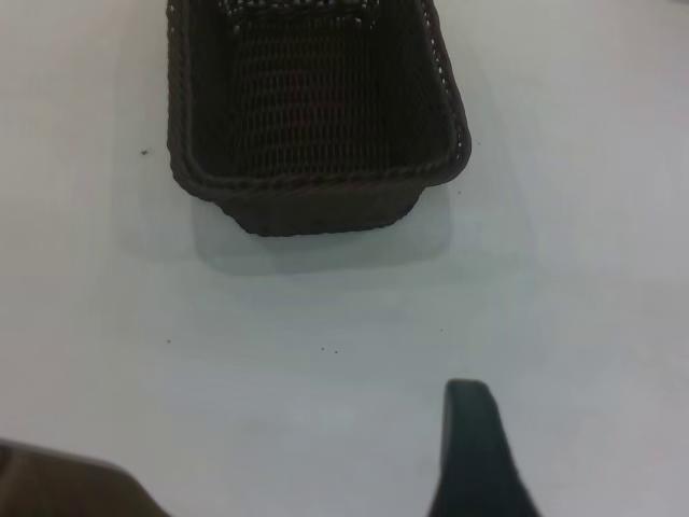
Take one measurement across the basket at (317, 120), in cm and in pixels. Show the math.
True size ≈ 19.7 cm
Opposite edges: (168, 118), (466, 118)
Apparent size = 466 - 168 = 298 px
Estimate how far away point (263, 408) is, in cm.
44.5
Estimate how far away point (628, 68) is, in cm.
63.7
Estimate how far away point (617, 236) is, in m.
0.535
